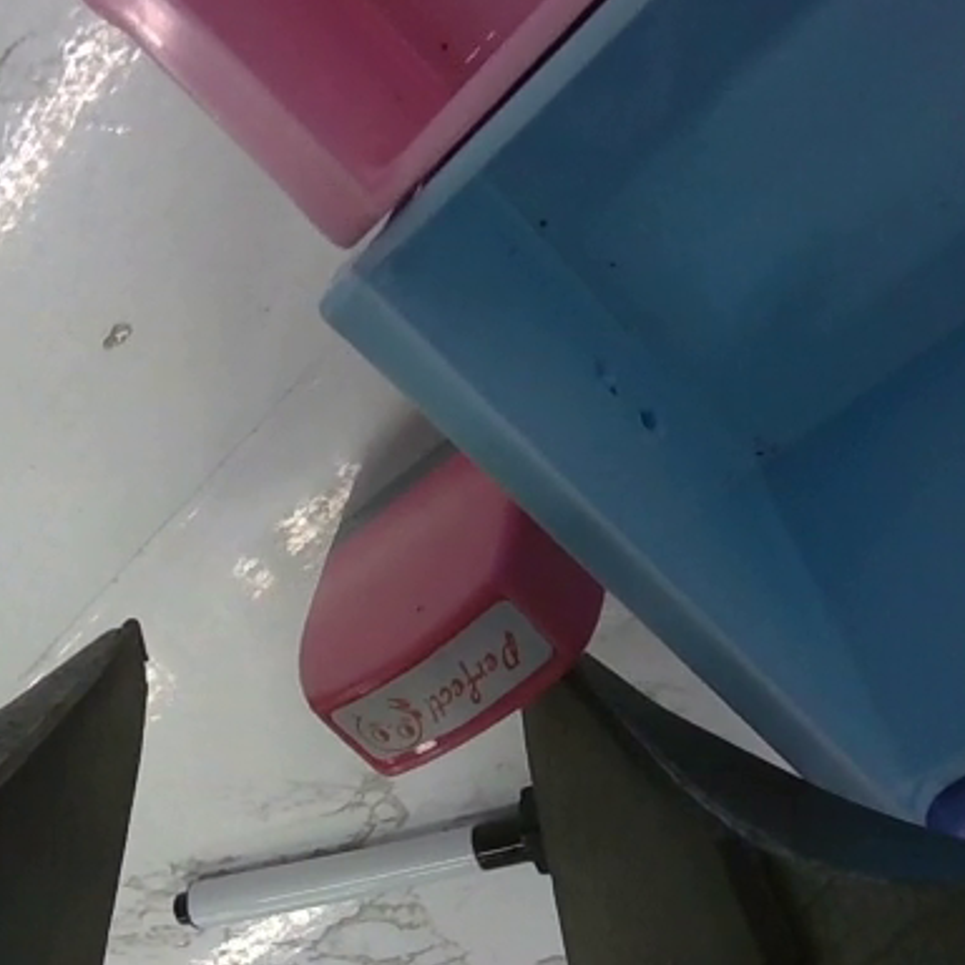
> To center the gripper on the blue bin at [755, 363], go left or right?
Relative to my fingers, the blue bin at [755, 363] is on my right.
> Would lining up on the pink eraser at [430, 637] mean heading right?
yes
> Please estimate how far the blue bin at [755, 363] lies ahead of the gripper tips along its pointing axis.
The remaining forward travel before the fingers are even with the blue bin at [755, 363] is 0.029 m.
